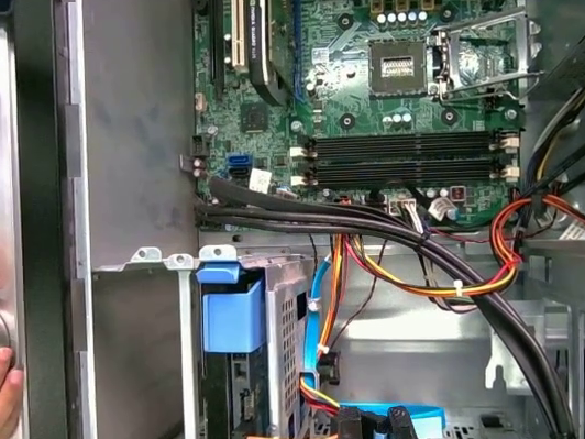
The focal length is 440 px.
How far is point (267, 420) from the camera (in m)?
0.206
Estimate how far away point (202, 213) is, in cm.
29.6
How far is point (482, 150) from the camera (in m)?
0.310
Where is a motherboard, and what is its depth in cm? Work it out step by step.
Location: (342, 94)
Edge pixels: (195, 106), (519, 106)
Size in pixels = 519 - 195 = 324 px
Real size: about 24.1 cm
Depth = focal length * real size / size in pixels = 440 * 24.1 / 324 = 32.7 cm
